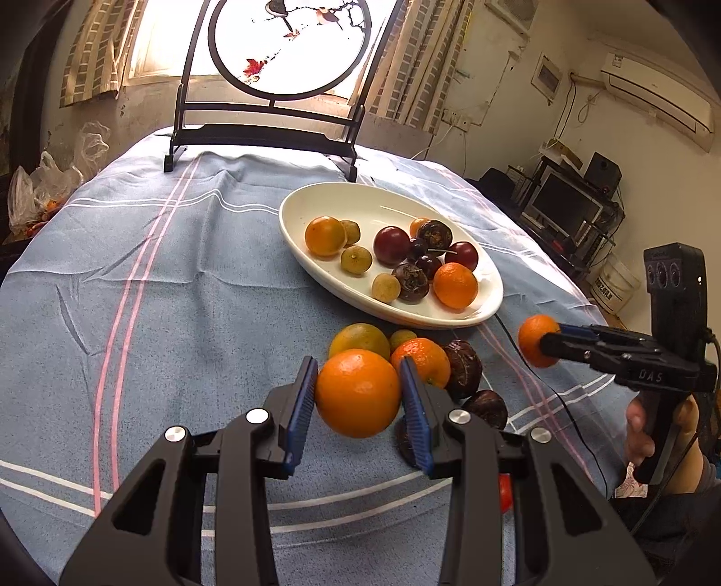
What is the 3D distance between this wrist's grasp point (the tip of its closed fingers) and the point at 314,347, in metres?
0.067

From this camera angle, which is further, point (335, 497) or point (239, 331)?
point (239, 331)

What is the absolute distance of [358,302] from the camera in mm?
202

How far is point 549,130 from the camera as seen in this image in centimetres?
127.2

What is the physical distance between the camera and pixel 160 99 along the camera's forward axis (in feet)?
2.318

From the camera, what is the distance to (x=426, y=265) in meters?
0.277

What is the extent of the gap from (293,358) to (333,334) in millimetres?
39

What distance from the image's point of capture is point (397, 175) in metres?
0.621

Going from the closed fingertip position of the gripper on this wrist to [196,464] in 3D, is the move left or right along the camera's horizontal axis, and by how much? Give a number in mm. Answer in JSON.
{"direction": "left", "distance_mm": 48}

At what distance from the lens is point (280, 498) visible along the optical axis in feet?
0.358

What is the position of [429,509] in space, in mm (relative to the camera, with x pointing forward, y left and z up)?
(122, -42, -124)

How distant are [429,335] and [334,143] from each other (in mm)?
449

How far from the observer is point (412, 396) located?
94mm

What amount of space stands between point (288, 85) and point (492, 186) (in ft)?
4.076

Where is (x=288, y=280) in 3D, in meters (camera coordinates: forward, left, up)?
(0.233, 0.059, 0.013)

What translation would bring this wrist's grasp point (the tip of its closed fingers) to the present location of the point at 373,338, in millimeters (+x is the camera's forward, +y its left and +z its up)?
(43, -11, 8)

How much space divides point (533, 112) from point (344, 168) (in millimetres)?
1581

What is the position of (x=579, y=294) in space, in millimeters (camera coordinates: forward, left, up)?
(443, -464, 3)

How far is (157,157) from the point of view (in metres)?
0.353

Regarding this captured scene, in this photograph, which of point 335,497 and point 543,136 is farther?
point 543,136

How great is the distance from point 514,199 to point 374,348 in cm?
165.0

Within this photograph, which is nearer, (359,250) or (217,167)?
(359,250)

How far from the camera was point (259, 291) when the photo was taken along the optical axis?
213 mm

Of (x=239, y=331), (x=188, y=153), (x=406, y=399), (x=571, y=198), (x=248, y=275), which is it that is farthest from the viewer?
(x=571, y=198)

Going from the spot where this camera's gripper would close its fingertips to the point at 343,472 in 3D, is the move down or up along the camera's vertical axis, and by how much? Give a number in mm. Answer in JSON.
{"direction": "down", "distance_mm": 62}

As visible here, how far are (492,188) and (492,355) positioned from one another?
1.350m

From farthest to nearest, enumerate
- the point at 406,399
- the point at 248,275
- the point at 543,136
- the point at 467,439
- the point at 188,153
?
the point at 543,136, the point at 188,153, the point at 248,275, the point at 406,399, the point at 467,439
